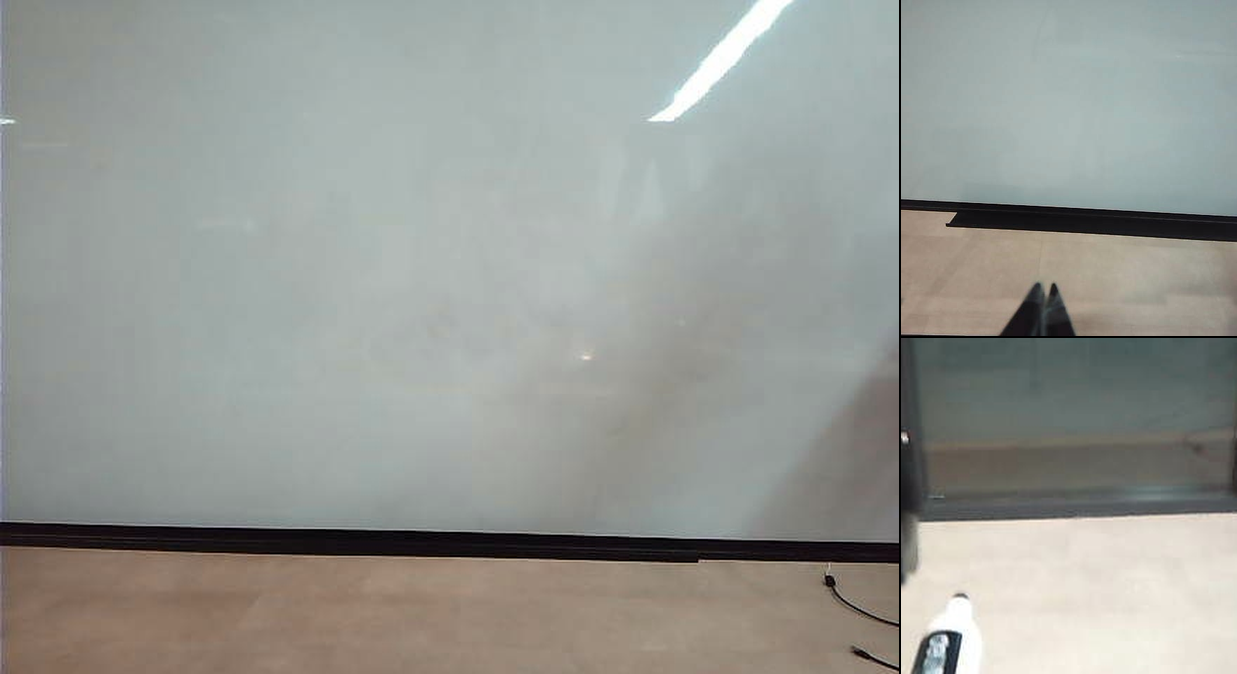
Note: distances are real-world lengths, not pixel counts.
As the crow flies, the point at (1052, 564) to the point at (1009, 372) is 0.58 meters.
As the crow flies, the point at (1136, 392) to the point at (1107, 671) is 0.93 meters.
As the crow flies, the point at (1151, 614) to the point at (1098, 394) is 0.72 meters.
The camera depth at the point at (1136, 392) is 2.09 meters.
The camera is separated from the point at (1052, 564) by 1.93 meters.
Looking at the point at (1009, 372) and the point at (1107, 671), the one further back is the point at (1009, 372).
